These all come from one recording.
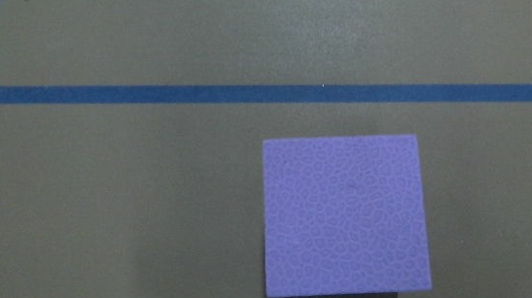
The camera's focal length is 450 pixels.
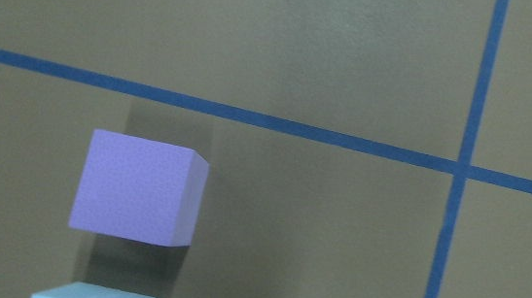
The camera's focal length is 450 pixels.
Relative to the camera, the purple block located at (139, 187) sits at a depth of 10.4 inches.
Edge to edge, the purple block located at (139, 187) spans 3.0 inches.
